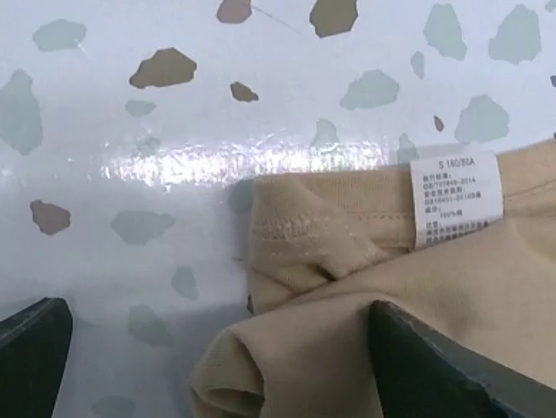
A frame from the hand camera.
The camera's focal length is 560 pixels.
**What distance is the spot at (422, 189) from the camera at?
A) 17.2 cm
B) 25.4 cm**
A)

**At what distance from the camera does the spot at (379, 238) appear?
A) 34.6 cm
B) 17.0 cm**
B)

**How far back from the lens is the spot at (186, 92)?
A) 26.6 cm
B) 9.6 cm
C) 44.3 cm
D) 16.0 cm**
D)

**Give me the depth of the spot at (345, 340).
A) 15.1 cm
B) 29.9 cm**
A)

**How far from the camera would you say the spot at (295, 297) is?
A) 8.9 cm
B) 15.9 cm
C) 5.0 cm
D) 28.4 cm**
B)

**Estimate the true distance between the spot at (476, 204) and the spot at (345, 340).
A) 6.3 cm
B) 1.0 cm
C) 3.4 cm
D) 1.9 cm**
A)

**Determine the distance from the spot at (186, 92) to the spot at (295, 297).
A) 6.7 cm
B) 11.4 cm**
A)

